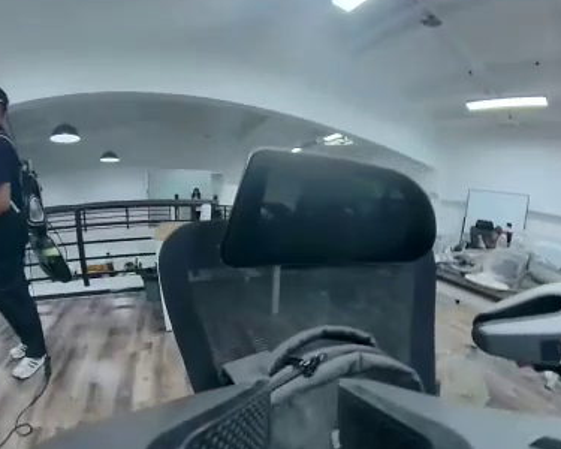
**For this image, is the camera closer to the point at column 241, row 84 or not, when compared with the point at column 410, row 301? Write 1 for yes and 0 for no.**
0

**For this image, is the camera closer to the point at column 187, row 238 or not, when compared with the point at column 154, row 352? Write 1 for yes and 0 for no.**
1

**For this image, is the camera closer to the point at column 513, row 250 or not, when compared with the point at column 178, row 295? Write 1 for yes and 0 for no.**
0

